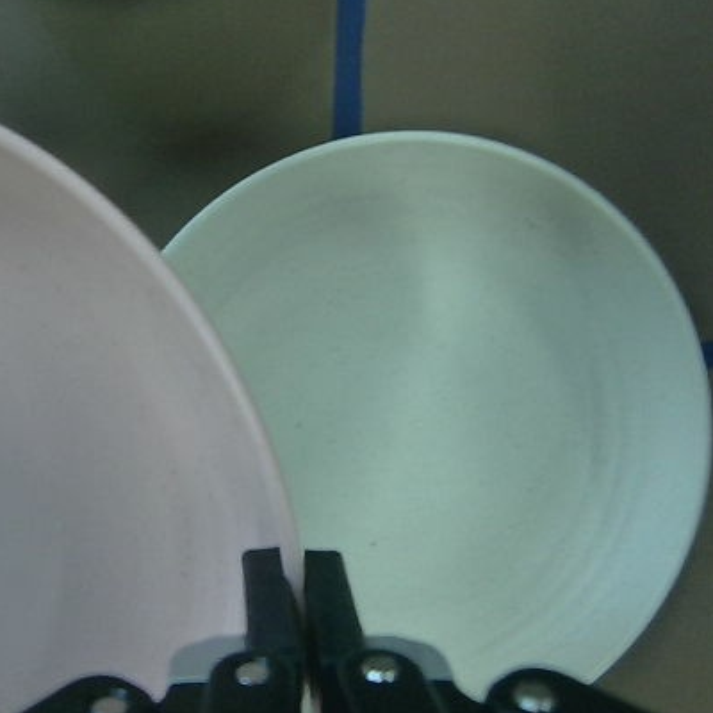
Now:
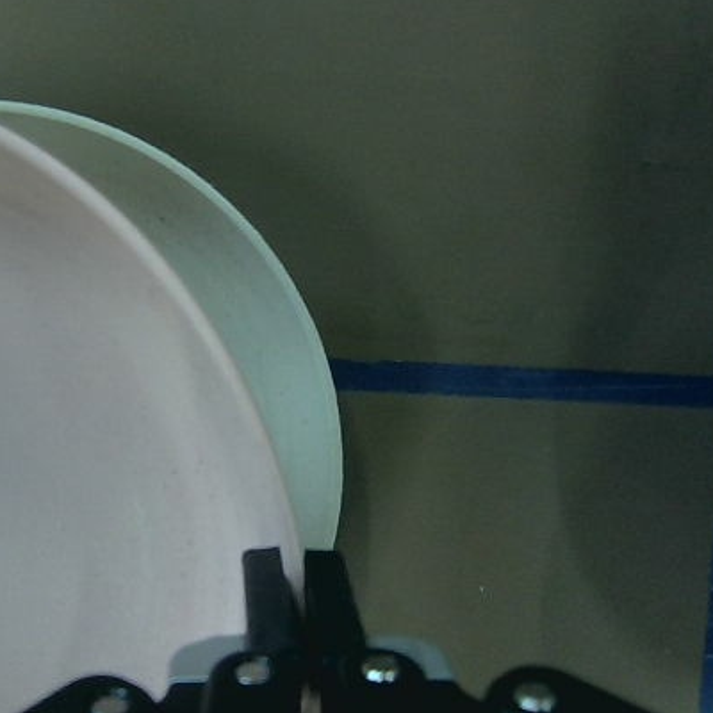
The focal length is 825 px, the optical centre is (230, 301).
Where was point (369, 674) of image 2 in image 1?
on the gripper
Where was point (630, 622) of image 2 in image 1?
out of view
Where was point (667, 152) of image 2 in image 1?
out of view
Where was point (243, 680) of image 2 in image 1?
on the gripper
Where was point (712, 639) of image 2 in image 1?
out of view
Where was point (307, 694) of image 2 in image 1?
on the gripper
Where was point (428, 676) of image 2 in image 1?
on the gripper
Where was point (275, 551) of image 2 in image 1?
on the gripper
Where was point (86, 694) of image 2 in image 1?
on the gripper
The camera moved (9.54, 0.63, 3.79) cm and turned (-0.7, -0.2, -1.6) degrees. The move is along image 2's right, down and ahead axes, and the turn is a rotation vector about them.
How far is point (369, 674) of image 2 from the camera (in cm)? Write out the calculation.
Same point in image 1: it moves with the camera, so can't triangulate
Depth ≈ 11.2 cm
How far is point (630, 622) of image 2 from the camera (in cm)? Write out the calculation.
Same point in image 1: out of view, so can't triangulate
Depth ≈ 26.0 cm
